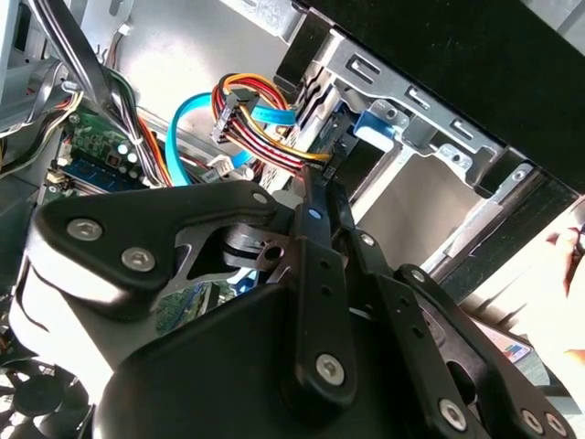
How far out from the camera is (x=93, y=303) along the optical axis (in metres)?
0.068

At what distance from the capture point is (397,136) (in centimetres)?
15.1

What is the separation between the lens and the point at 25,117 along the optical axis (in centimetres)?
21.9

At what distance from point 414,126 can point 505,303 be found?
35.1 cm

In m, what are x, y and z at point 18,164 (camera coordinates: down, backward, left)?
(-0.044, -0.297, 0.226)

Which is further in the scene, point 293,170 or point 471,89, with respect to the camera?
point 293,170

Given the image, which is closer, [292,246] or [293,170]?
[292,246]

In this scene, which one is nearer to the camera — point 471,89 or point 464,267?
point 471,89

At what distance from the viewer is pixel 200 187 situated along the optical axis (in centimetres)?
10.1

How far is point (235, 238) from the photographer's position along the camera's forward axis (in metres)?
0.109

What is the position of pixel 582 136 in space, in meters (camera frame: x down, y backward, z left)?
(-0.030, -0.132, -0.108)

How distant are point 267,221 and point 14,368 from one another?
347 mm

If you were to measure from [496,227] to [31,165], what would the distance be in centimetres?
36.1

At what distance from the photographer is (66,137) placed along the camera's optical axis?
0.927 ft

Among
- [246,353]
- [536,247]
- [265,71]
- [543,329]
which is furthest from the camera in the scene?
[543,329]

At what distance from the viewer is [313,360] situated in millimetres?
65

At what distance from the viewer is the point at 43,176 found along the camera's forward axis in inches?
12.76

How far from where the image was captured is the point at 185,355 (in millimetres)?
63

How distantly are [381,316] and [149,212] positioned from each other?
0.061m

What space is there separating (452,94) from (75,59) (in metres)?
0.165

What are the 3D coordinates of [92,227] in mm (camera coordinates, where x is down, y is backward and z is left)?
(2, -72, 40)

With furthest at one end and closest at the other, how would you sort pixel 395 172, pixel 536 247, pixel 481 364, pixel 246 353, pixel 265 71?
pixel 536 247
pixel 265 71
pixel 395 172
pixel 481 364
pixel 246 353

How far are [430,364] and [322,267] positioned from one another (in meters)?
0.033
